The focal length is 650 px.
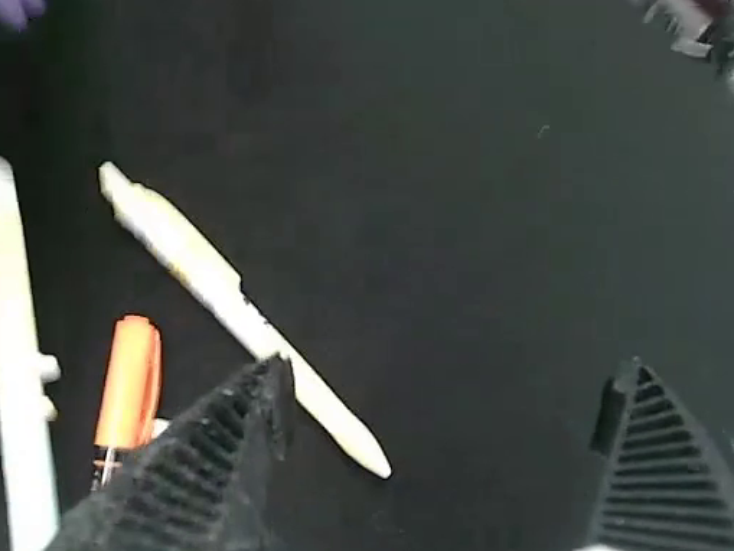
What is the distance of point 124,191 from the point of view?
23.2 centimetres

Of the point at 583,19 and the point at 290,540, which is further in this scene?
the point at 583,19

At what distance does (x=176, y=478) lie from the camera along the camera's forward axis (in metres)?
0.10

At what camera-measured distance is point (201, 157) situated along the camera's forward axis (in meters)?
0.25

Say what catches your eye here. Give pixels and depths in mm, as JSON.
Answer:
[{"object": "orange marker", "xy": [126, 390], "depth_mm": 211}, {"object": "long white pen", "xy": [12, 336], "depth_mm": 205}, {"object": "cream pen", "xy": [237, 309], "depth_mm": 234}]

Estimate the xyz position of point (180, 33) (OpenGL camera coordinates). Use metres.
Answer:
(-0.072, 0.094, -0.257)

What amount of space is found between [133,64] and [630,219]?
22.9 centimetres

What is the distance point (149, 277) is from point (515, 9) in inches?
8.71

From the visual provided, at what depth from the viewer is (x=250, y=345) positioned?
232 millimetres

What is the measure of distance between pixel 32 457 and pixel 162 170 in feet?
0.35

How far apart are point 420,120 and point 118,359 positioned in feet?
0.52

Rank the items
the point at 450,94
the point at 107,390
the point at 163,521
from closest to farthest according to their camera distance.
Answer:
the point at 163,521 < the point at 107,390 < the point at 450,94

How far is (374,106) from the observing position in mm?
279

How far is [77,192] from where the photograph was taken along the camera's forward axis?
0.747 ft

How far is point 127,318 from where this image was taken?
8.67 inches

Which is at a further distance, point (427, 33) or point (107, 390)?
point (427, 33)

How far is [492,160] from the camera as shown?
0.961ft

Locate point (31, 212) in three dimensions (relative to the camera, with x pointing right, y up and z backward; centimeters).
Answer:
(-11.3, 2.1, -22.1)
